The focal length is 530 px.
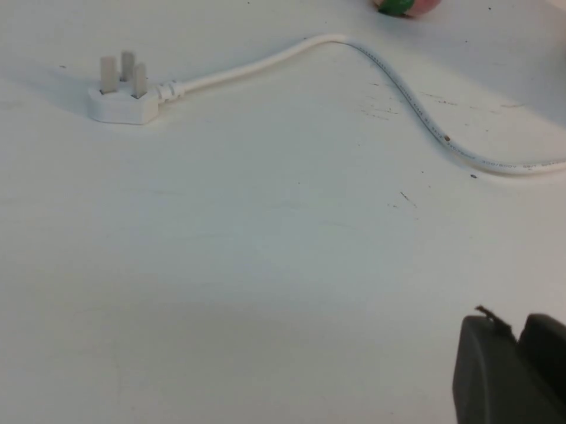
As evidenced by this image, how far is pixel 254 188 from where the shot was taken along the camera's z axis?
0.901 ft

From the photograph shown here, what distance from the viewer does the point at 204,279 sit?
8.93 inches

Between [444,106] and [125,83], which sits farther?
[444,106]

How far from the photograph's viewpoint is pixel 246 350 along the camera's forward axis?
0.21 m

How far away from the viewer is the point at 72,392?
181 millimetres

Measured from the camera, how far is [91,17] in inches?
13.72

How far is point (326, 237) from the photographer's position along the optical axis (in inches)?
10.38

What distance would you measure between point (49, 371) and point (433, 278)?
0.576ft

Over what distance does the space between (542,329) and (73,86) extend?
0.876ft

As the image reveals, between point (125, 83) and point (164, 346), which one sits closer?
point (164, 346)

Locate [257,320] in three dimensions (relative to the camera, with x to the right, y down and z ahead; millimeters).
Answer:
(-11, 45, 220)

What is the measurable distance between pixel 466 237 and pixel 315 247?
0.09 meters

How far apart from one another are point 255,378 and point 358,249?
0.297 feet

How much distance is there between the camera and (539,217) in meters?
0.33

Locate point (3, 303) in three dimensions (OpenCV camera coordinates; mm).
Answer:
(-100, 33, 196)

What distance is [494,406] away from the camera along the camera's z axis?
0.09m

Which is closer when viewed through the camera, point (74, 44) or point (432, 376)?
point (432, 376)

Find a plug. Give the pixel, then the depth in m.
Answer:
[122, 97], 0.282 m
